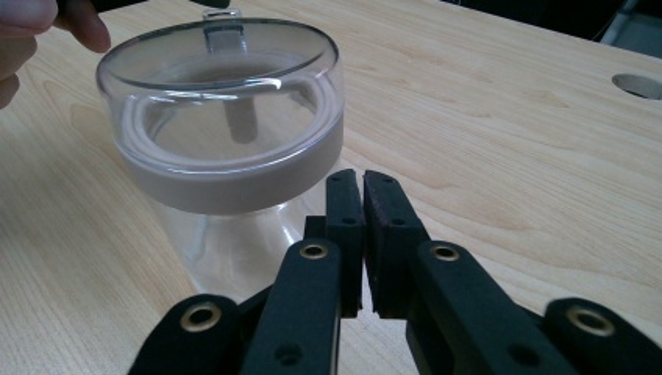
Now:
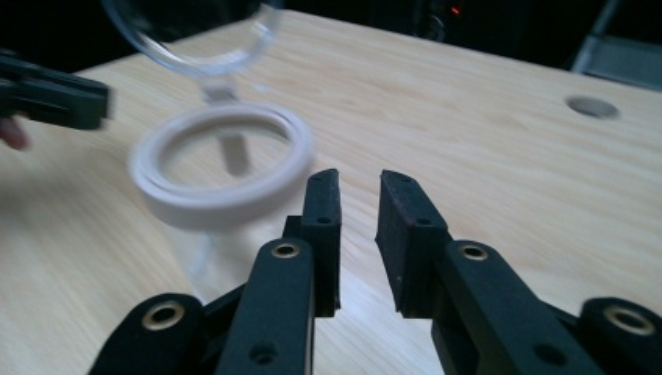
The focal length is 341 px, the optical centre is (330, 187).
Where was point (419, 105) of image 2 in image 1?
[447, 75]
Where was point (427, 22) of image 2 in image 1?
out of view
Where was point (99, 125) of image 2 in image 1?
moved
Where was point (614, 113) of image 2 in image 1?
out of view
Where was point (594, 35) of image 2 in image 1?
[622, 11]
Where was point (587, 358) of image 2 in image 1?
on the gripper
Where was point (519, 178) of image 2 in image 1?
[562, 164]
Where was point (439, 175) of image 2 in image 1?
[472, 156]
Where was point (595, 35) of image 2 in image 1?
[623, 11]
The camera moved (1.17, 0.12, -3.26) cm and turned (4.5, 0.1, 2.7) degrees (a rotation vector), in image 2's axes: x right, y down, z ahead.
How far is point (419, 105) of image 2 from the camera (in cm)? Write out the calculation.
Match in image 1: (447, 75)
Lens distortion: small
Corrected for the turn = (447, 75) rotated by (-4.5, -0.1, -2.7) degrees = (439, 99)
Shift in x = 439 − 419 = 20 px
Pixels from centre = 439 − 330 = 109 px
Depth = (focal length × move right − pixels from centre × move ahead) ÷ shift = (341 × 1.17 − 109 × (-3.26)) ÷ 20 = (398.97 − (-355.34)) ÷ 20 = 754.31 ÷ 20 = 37.7 cm
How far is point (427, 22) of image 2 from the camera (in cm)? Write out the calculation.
Match in image 1: out of view, so can't triangulate
Depth ≈ 171.9 cm
